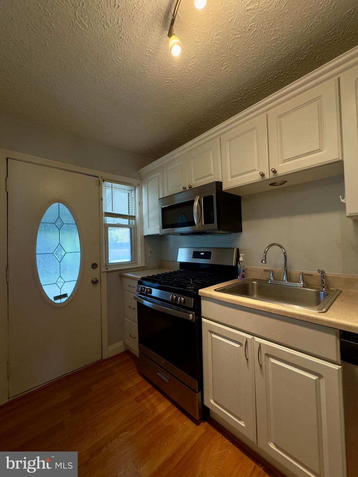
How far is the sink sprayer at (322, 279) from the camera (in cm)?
127.7
